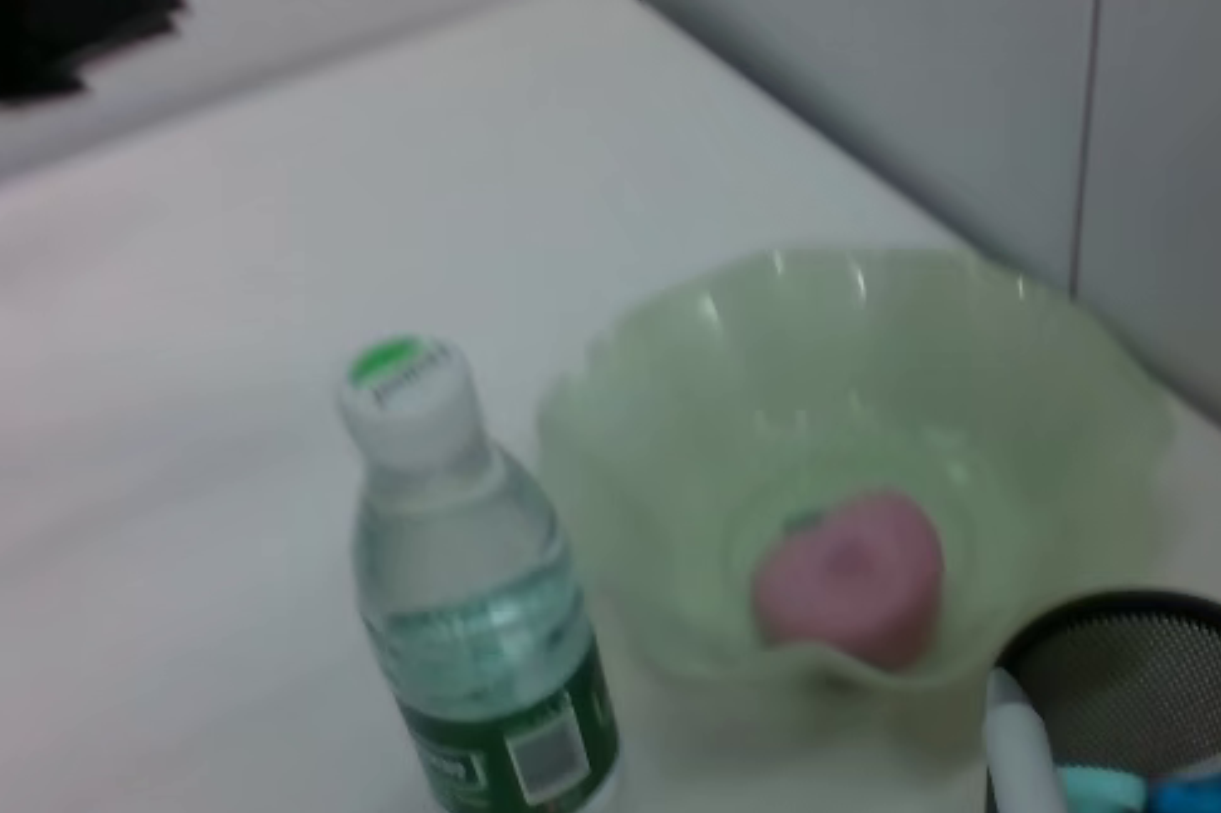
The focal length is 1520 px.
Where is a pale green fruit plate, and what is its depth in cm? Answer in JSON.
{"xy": [791, 381], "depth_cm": 59.8}
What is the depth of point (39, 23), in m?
0.408
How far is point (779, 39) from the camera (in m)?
0.784
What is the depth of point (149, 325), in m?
0.689
